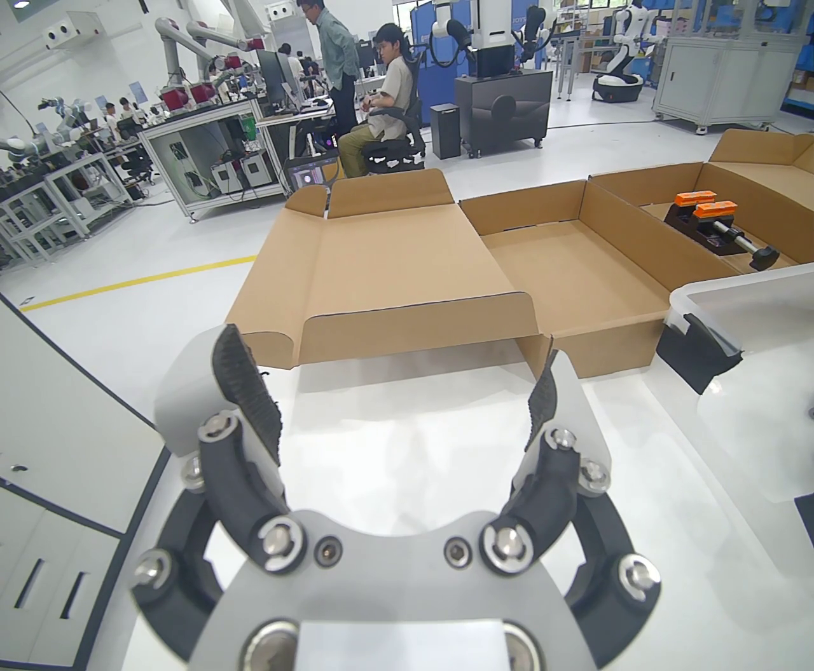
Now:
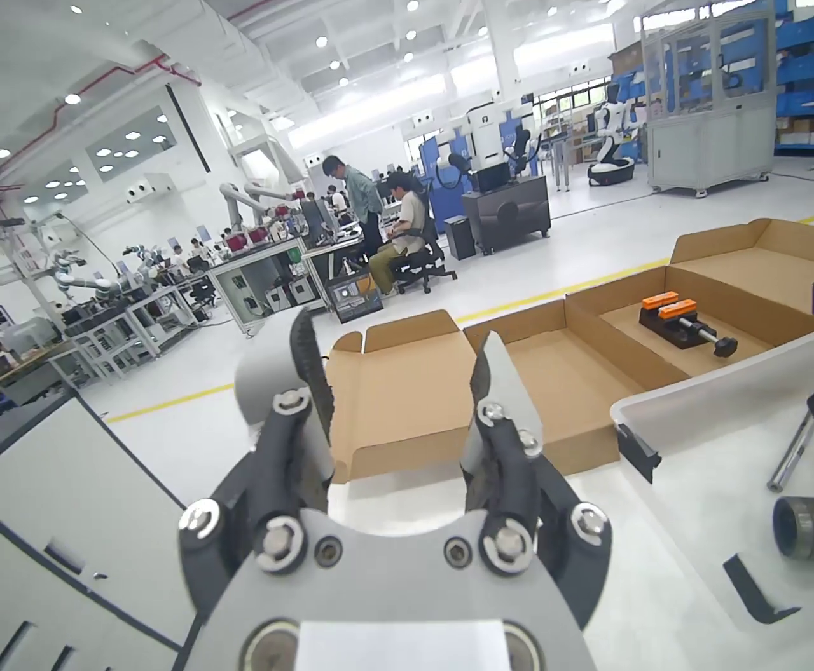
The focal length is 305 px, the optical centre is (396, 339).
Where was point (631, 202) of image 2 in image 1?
[631, 125]
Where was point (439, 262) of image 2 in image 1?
[418, 157]
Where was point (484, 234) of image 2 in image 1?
[473, 132]
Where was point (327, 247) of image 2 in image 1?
[288, 116]
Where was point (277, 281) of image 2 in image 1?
[226, 155]
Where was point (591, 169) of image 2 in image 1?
[598, 80]
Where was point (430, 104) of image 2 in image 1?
out of view
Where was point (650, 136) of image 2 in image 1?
[667, 54]
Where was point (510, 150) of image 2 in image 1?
[518, 33]
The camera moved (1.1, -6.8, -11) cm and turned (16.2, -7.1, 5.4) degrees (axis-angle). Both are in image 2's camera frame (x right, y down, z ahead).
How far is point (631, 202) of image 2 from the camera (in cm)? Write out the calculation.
In image 1: (631, 125)
Lens distortion: too large to triangulate
Depth by eye ≈ 355.7 cm
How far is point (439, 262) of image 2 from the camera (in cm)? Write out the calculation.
In image 1: (418, 157)
Lens distortion: small
With the camera's turn undone = (418, 157) rotated by (-16.2, 7.1, -5.4) degrees = (440, 255)
Parallax in y = 255 - 262 = -7 px, too small to triangulate
Depth by eye ≈ 392.1 cm
